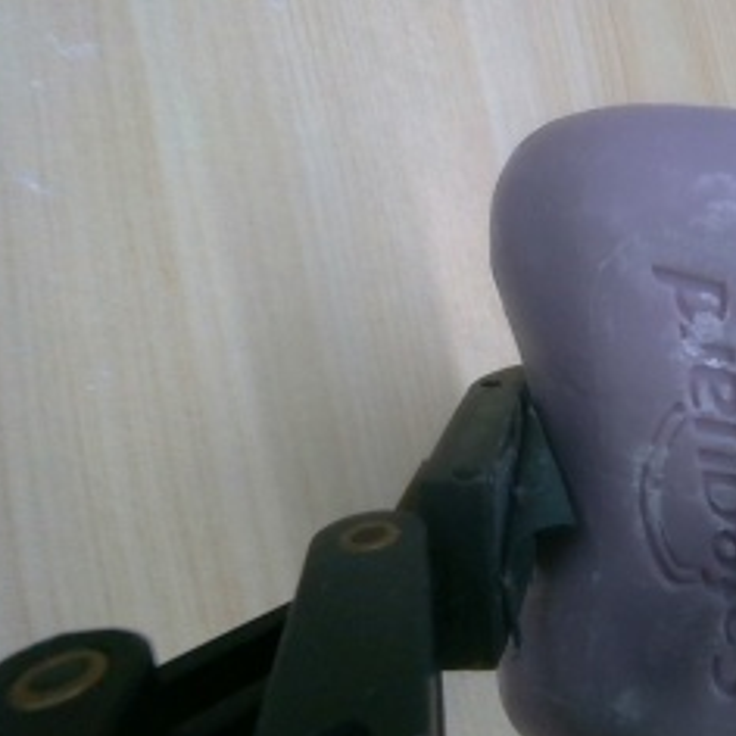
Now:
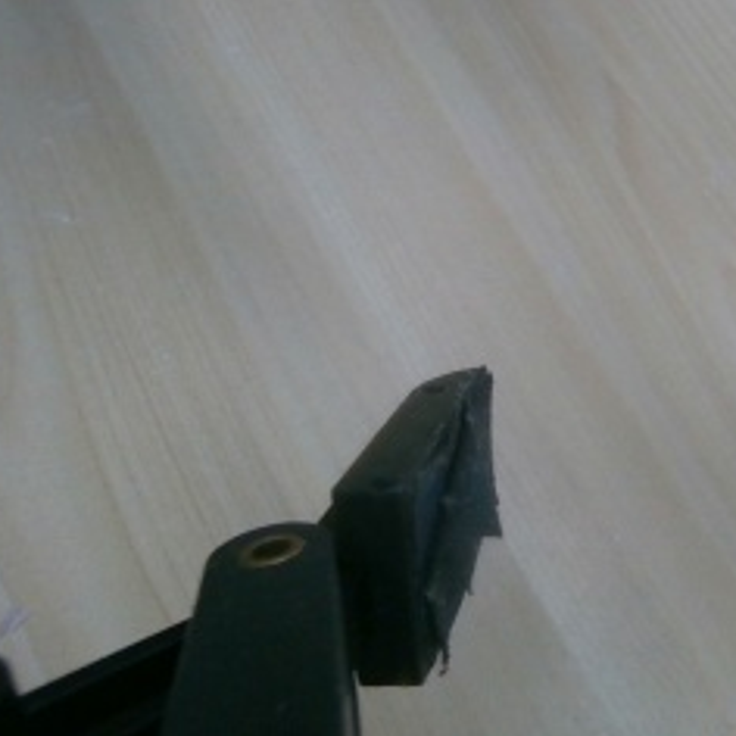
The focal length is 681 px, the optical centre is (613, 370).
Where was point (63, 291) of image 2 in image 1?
[12, 274]
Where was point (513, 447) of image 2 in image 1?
hidden
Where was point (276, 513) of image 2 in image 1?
[181, 567]
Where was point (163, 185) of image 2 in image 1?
[154, 165]
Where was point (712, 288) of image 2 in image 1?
hidden
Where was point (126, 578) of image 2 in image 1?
[4, 610]
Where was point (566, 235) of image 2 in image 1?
hidden
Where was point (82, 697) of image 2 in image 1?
on the gripper
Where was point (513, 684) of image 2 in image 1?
out of view
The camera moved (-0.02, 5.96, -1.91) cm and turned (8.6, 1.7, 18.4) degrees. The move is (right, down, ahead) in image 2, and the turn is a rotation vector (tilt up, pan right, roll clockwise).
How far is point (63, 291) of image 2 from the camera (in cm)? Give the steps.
Same point in image 1: (12, 274)
Lens distortion: small
Corrected for the turn = (12, 274) rotated by (-8.6, -1.7, -18.4) degrees = (-15, 579)
Parallax in y = 579 − 291 = 288 px
Pixels from centre = 579 − 370 = 209 px
Depth = (focal length × move down − pixels from centre × move ahead) / parallax = (681 × 5.96 − 209 × (-1.91)) / 288 = (4058.76 − (-399.19)) / 288 = 4457.95 / 288 = 15.5 cm
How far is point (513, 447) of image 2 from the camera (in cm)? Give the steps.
Same point in image 1: hidden, so can't triangulate
Depth by eye ≈ 18.0 cm
